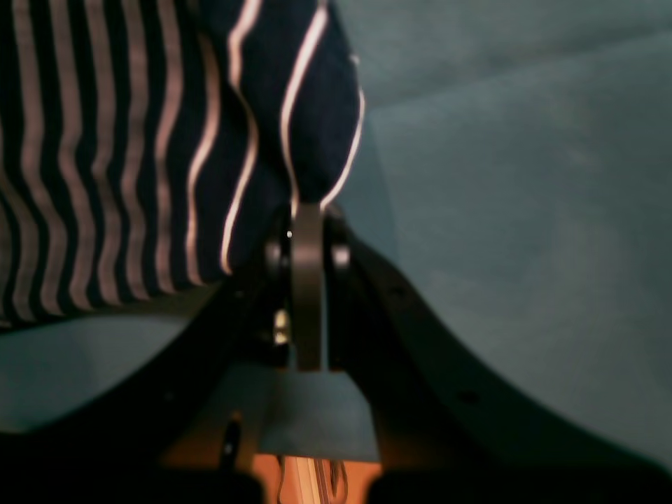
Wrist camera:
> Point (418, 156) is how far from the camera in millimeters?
175 millimeters
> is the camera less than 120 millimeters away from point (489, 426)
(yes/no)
yes
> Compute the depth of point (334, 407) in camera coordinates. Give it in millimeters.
180 millimeters
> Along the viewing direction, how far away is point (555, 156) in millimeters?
159 millimeters
